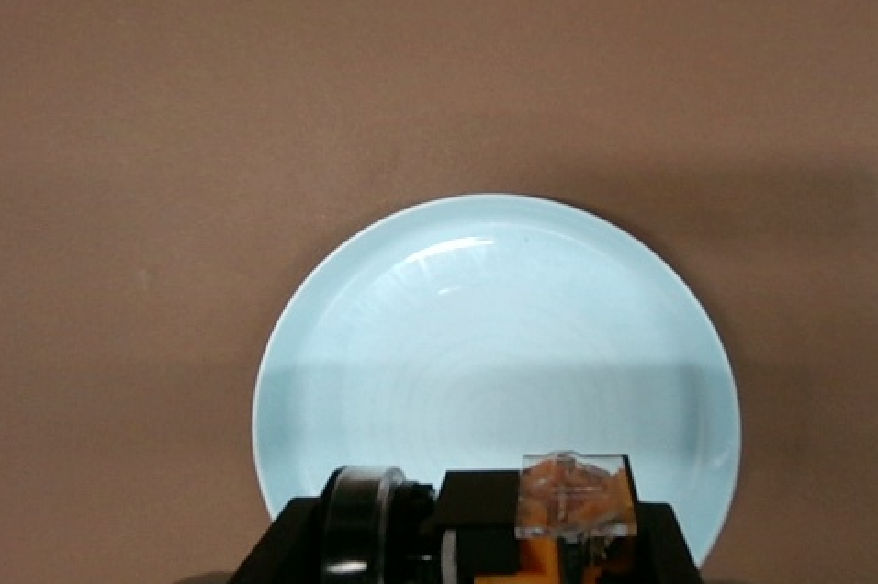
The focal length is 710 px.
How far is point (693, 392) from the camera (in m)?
0.270
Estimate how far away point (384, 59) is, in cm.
27.2
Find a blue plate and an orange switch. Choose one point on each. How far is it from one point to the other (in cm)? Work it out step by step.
Blue plate: at (484, 335), depth ≈ 27.5 cm
Orange switch: at (537, 562), depth ≈ 13.4 cm
Offset in the image plane ≈ 3.8 cm
Depth offset = 27.5 - 13.4 = 14.1 cm
Straight-line distance = √(offset in the image plane² + depth offset²) = √(3.8² + 14.1²) = 14.6 cm
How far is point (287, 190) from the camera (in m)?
0.279
